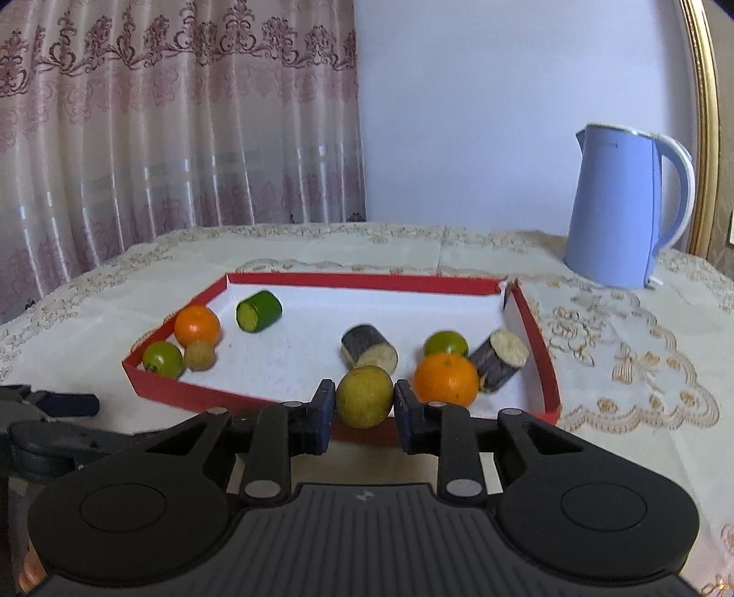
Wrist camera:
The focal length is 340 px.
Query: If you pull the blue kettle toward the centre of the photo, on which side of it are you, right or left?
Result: left
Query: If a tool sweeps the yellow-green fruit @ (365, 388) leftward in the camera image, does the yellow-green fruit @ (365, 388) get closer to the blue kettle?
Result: no
